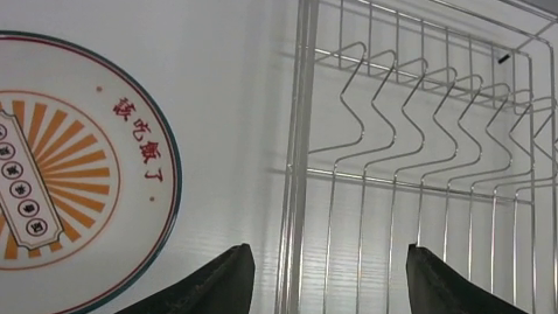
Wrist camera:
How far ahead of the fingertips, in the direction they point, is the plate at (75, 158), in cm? 15.3 cm
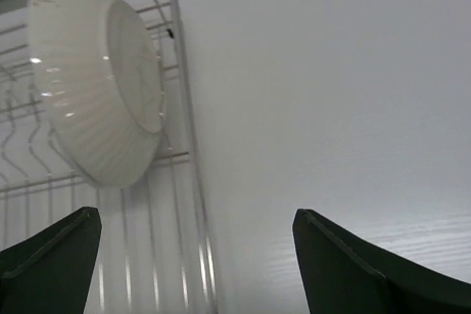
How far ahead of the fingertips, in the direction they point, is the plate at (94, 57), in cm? 18.2 cm
